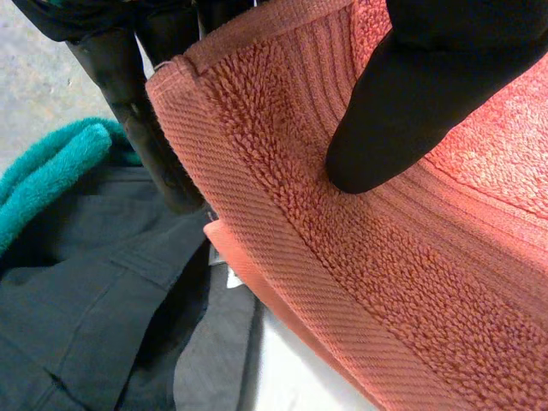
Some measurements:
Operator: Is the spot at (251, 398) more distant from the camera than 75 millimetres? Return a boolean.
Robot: True
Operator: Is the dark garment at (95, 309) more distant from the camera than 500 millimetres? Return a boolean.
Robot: False
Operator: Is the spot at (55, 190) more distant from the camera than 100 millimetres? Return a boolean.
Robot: True
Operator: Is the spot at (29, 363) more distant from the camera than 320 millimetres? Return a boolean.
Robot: False
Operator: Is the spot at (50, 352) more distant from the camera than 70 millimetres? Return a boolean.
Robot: True
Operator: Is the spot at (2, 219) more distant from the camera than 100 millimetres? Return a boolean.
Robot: True
